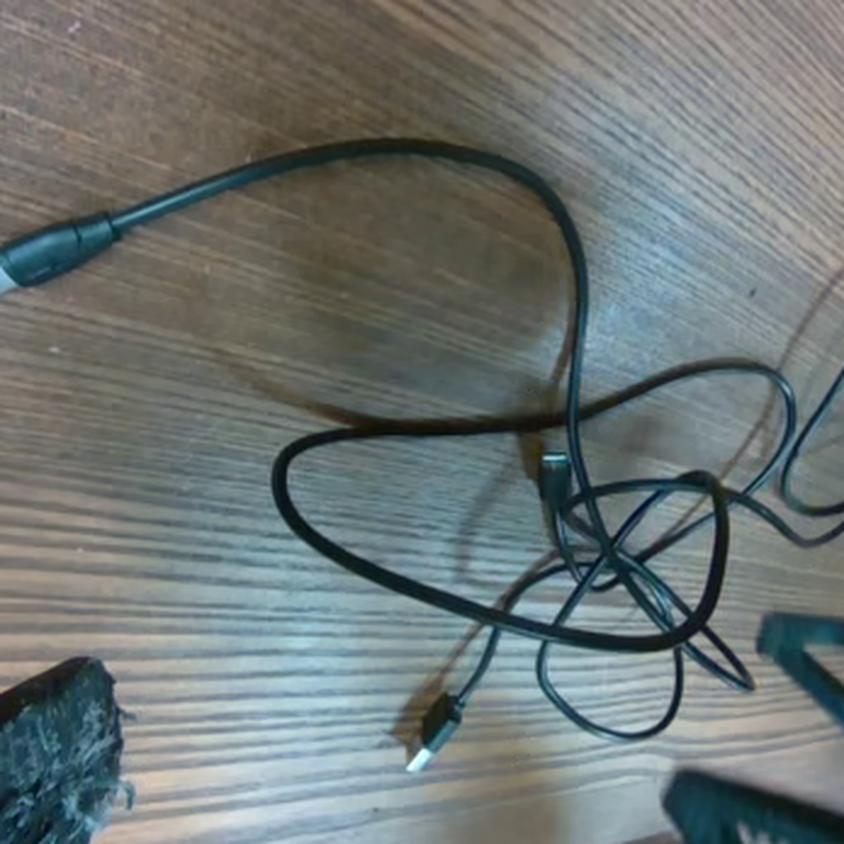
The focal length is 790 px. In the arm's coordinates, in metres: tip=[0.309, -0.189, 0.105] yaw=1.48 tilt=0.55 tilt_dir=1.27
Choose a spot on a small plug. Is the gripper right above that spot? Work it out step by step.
Small plug: at (443, 716)
Going straight down, the gripper lands at: (232, 334)
Offset right in the image ≈ 0.049 m
Offset up in the image ≈ -0.168 m
Image right, in the arm's axes = (cos(yaw), sin(yaw)) = (cos(1.48), sin(1.48)) = (0.091, 0.996)
Image up, in the arm's axes = (-sin(yaw), cos(yaw)) = (-0.996, 0.091)
Move = offset right × image right + offset up × image up = 0.049 × (0.091, 0.996) + (-0.168) × (-0.996, 0.091) = (0.172, 0.034) m
Goal = tip + move = (0.309, -0.189) + (0.172, 0.034) = (0.481, -0.155) m
Length of the move = √(0.172² + 0.034²) = 0.175 m
Lined up (within 0.02 m)? 0.175 ≥ 0.02, so no
